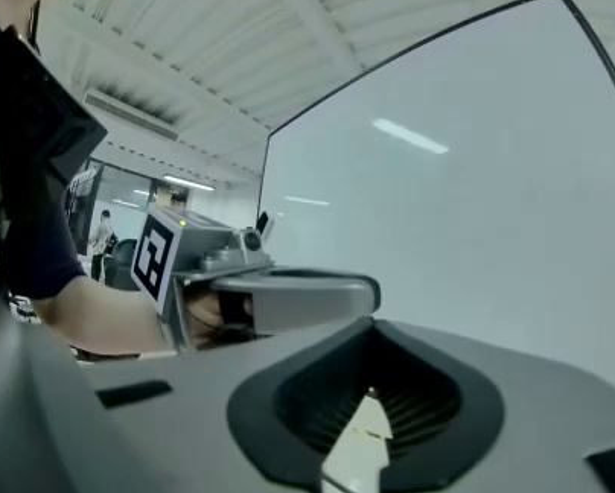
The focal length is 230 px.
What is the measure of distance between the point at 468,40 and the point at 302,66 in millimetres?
1910

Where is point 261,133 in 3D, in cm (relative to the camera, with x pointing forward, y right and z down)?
(301.7, -70.5, -153.4)

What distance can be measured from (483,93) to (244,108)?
9.205ft

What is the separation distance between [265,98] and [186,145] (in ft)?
6.34

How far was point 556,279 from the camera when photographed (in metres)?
0.23

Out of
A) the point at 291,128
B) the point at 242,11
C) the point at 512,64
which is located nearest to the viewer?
the point at 512,64

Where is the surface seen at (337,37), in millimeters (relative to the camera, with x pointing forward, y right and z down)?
(1375, 138, -1650)

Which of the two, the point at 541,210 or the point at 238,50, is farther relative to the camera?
the point at 238,50

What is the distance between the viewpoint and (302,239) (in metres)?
0.78

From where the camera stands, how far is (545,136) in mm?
225

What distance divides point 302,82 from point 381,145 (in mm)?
2021

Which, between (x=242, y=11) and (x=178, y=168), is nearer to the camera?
(x=242, y=11)

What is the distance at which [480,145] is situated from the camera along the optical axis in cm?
32.8

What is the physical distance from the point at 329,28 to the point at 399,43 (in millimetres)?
598

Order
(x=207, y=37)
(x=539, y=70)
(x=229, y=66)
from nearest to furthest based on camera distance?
(x=539, y=70), (x=207, y=37), (x=229, y=66)

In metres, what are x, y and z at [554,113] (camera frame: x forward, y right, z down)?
(0.204, 0.418, -0.218)

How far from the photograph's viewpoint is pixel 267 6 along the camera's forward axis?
1.18 m

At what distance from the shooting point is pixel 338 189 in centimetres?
65.5

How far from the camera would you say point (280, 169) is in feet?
3.17

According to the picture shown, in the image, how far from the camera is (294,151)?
89.2cm

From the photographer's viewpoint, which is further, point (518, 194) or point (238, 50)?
point (238, 50)

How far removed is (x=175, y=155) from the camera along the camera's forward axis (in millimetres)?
3663

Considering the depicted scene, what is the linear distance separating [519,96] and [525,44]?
5.64 inches
